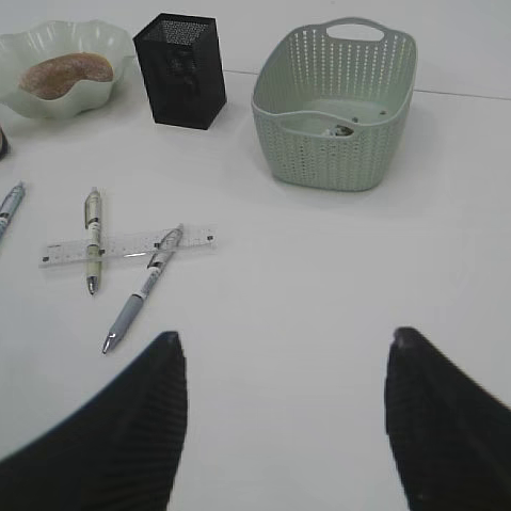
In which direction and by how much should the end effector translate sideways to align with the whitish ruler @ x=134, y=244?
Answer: Left 5 inches.
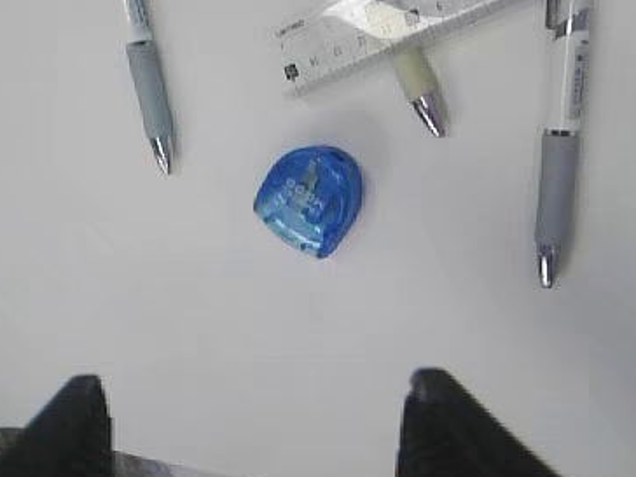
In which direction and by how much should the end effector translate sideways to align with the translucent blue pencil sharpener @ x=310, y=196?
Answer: Right 1 inch.
